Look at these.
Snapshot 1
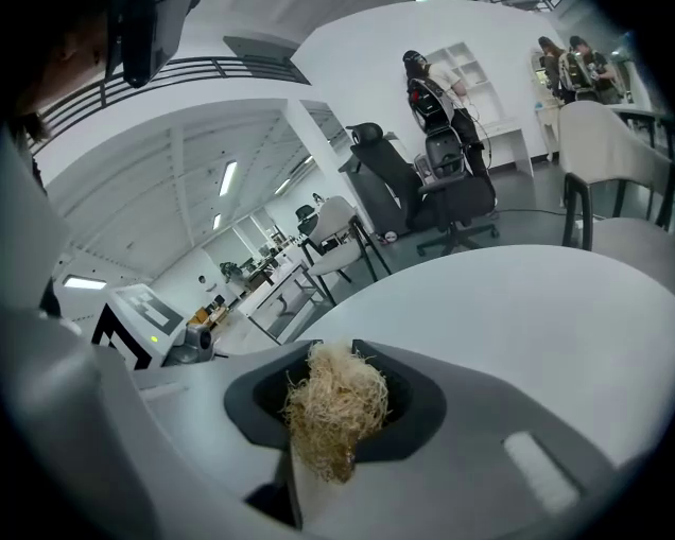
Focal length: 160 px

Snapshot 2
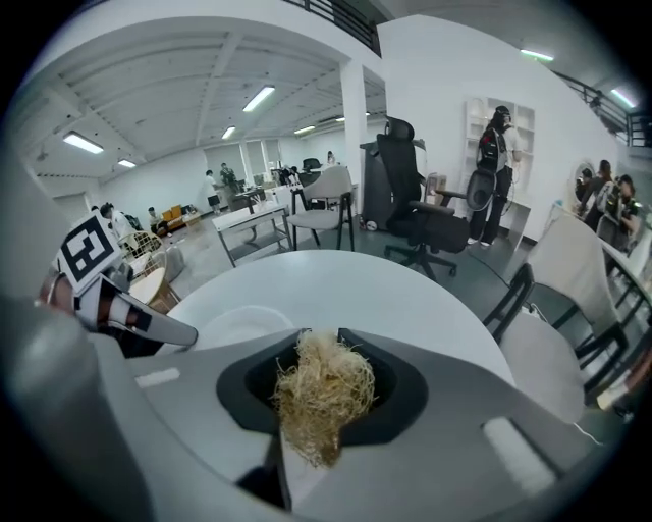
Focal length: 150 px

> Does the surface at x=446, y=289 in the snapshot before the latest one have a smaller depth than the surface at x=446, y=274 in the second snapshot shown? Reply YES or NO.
YES
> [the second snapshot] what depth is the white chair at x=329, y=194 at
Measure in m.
1.19 meters
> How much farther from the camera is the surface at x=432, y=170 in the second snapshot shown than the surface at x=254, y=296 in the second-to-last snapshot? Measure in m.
0.53 meters
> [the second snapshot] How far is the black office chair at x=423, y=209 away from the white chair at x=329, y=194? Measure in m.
0.73 meters
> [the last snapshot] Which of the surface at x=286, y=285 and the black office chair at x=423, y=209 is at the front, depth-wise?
the surface at x=286, y=285
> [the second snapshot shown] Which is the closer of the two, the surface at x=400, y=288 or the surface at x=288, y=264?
the surface at x=400, y=288
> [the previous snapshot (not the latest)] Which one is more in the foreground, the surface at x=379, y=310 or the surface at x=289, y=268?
the surface at x=379, y=310
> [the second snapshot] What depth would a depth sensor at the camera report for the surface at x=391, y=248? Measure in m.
1.35 meters
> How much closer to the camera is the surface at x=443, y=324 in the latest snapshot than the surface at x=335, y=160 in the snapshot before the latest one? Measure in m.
1.77 meters
